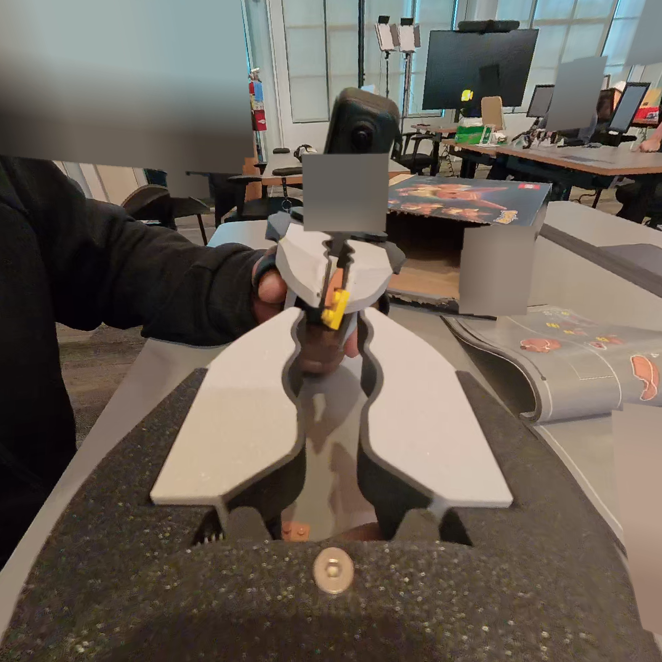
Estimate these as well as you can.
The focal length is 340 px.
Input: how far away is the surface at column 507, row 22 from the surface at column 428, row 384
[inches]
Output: I'd say 262.3 inches.
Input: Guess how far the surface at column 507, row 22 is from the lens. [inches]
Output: About 184.4 inches.
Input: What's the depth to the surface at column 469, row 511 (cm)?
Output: Roughly 6.1 centimetres.
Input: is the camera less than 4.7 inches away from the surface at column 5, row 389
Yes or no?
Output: no
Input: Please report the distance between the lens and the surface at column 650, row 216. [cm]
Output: Close to 222.2 centimetres.
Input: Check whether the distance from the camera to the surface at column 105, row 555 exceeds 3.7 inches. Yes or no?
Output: no
